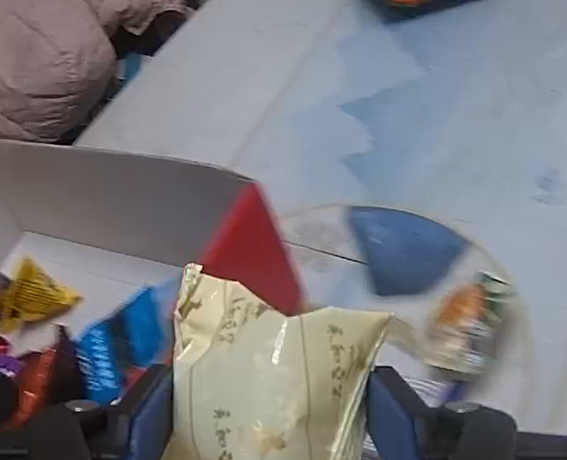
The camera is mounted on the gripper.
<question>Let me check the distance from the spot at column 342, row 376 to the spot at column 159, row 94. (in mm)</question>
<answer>My estimate is 532 mm.</answer>
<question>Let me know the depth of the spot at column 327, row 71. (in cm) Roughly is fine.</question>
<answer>The camera is 57 cm from the spot at column 327, row 71.</answer>
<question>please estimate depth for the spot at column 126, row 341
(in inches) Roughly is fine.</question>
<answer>14 in or so.</answer>
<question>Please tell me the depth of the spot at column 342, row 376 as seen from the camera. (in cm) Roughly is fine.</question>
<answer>13 cm from the camera.</answer>
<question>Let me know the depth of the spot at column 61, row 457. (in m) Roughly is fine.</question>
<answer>Close to 0.08 m.</answer>
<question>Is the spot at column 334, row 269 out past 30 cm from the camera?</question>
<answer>yes</answer>
